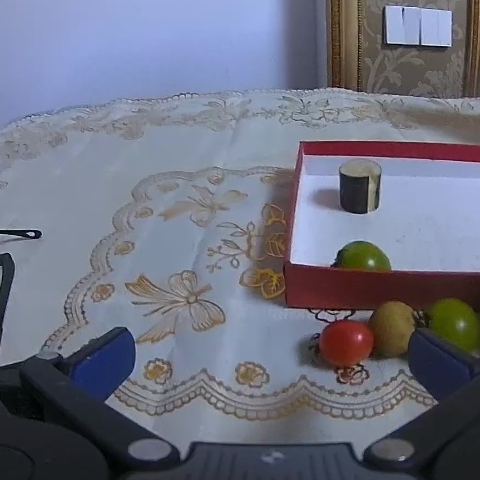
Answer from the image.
Prompt: The green fruit at column 365, row 256 is the destination. Which way should the red tray at column 479, row 281 be pushed: left or right?
Response: left

Prompt: Which way, left or right, should the dark cylinder be dragged across the image to reach the red tray at column 479, row 281?
Response: right

Prompt: When the red tray at column 479, row 281 is moved over to the dark cylinder, does it end up farther from the camera or closer to it?
Response: farther

Prompt: With the gripper camera view in mind, would the dark cylinder be narrower than 50mm? Write 1 for yes and 0 for no.
Response: 1

Prompt: Compared to the red tray at column 479, row 281, which way vertically is the dark cylinder in the image, down or up?
Response: up

